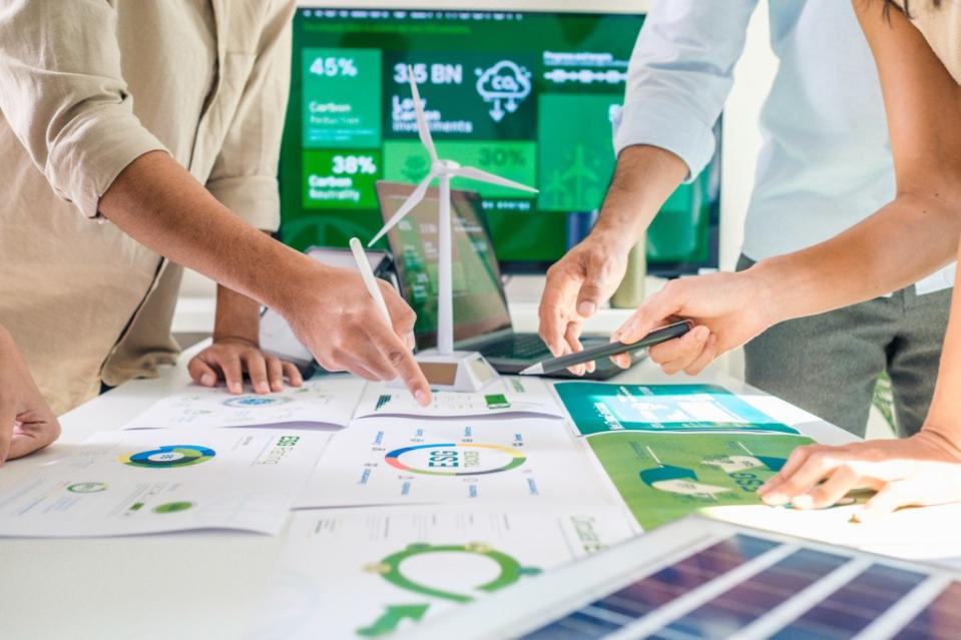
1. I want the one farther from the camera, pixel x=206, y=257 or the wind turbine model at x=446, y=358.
The wind turbine model at x=446, y=358.
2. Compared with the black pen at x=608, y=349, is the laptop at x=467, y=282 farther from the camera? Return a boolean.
True
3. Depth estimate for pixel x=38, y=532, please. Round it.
1.0 m.
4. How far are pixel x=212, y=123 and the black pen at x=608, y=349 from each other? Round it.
0.6 m.
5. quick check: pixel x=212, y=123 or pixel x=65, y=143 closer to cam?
Pixel x=65, y=143.
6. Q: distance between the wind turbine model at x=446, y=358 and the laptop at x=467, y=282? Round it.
0.3 m.
